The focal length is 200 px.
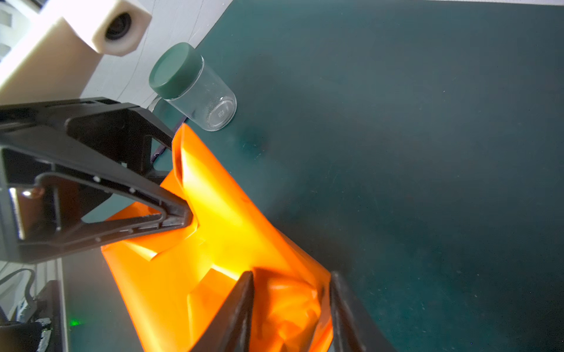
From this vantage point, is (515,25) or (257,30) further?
(257,30)

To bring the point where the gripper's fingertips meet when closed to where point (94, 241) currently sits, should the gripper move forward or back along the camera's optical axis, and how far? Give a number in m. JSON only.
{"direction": "forward", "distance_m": 0.027}

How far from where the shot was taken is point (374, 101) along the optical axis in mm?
263

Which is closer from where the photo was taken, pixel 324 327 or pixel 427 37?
pixel 324 327

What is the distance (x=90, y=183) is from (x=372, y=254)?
227mm

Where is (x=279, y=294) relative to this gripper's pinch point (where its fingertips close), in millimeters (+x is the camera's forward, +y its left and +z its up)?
(-1, 3, -3)

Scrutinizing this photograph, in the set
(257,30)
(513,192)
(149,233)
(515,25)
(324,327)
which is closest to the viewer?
(324,327)

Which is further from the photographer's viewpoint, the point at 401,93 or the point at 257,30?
the point at 257,30

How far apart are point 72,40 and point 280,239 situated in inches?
6.20

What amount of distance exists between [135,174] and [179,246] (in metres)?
0.05

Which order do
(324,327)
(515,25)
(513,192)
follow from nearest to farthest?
(324,327) → (513,192) → (515,25)

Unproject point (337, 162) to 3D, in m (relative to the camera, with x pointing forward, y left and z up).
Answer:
(0.251, -0.067, 0.012)

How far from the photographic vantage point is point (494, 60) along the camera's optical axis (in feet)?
0.73

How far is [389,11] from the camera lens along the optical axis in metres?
0.31

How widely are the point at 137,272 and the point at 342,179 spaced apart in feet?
0.68

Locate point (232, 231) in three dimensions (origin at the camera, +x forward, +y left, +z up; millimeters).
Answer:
(103, 27, -28)

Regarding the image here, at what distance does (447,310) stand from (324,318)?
0.466ft

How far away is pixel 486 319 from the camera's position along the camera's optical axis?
0.502 feet

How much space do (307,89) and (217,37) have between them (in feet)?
1.20

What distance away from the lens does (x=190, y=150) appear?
0.353 feet

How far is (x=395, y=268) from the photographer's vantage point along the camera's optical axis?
18.7 cm

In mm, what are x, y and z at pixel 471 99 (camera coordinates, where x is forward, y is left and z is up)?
(217, -206, 75)

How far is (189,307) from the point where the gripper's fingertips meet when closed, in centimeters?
6.0

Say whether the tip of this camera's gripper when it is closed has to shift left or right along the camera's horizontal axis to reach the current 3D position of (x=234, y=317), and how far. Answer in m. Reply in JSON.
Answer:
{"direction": "left", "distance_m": 0.019}

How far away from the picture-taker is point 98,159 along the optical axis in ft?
0.36

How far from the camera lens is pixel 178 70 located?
27.2 centimetres

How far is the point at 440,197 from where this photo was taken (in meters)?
0.20
